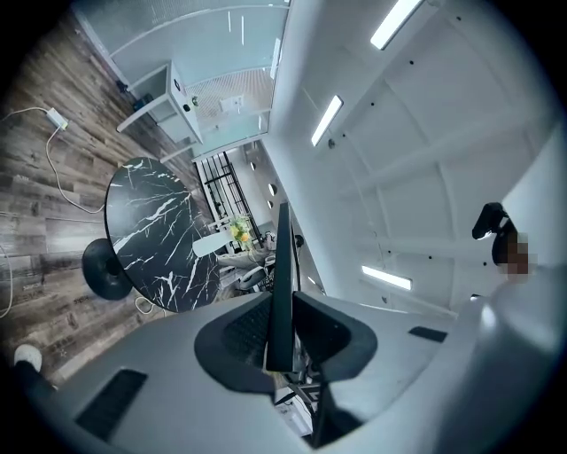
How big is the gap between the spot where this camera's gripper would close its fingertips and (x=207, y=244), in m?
0.702

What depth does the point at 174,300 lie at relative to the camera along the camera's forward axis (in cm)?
36.6

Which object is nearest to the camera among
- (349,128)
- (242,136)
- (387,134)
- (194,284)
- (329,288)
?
(194,284)

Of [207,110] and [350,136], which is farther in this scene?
[350,136]

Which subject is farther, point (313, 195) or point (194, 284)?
point (313, 195)

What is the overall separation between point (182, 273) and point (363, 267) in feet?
10.620

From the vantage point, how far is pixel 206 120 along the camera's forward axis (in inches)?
86.81

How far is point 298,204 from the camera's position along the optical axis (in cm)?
376.2

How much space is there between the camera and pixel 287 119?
125.68 inches

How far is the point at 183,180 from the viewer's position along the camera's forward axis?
7.734ft

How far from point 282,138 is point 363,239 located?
3981 millimetres

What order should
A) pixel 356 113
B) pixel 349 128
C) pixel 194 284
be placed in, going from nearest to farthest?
pixel 194 284 < pixel 356 113 < pixel 349 128

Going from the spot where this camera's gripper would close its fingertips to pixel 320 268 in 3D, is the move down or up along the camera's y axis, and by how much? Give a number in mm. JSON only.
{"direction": "down", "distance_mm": 1177}

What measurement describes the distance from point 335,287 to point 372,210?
258.1cm

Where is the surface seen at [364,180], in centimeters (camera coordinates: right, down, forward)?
(197.2, -111.7, 283.9)

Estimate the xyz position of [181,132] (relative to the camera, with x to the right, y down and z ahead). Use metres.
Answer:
(-2.199, -2.047, 2.129)

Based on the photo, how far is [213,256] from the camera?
2.849 feet

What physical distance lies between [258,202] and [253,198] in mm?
408

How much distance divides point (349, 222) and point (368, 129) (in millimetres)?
2664

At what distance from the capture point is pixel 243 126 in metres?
2.911

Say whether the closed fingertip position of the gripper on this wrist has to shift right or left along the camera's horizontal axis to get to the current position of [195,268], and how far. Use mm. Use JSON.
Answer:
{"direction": "left", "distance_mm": 453}

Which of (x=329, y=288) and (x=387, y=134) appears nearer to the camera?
(x=387, y=134)

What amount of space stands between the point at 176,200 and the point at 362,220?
393.4 centimetres

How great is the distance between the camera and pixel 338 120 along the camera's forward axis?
2.469 metres

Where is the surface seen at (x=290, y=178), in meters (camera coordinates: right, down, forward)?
(0.219, -1.404, 3.769)

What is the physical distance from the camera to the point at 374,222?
2.989m

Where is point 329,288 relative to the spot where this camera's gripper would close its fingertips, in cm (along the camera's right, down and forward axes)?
(144.1, 187.7, 372.5)
